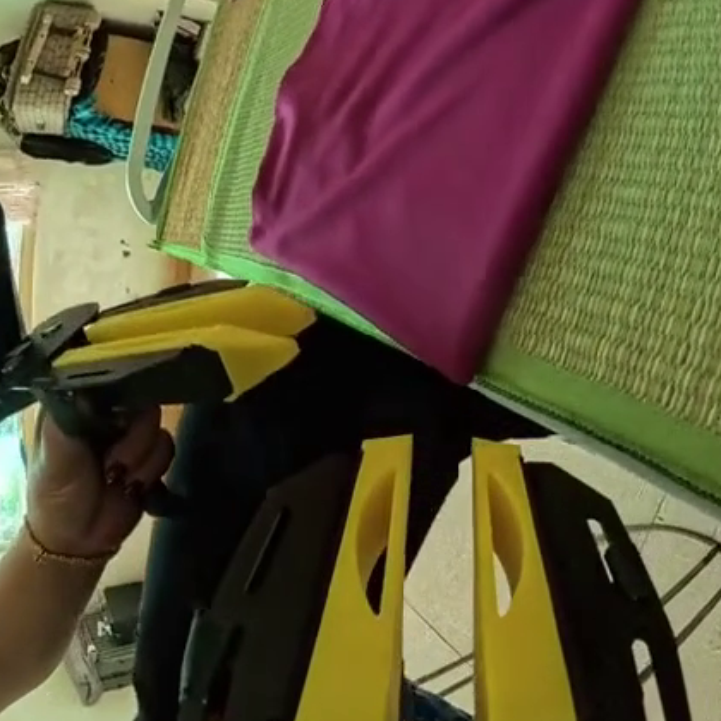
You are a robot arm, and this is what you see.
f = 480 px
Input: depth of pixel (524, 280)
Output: 21.1 centimetres.
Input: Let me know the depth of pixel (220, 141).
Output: 64.3 centimetres.
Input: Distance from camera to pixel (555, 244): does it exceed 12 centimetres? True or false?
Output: True.
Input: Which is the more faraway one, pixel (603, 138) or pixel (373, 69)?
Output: Pixel (373, 69).
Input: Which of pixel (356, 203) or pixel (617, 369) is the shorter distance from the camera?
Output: Pixel (617, 369).
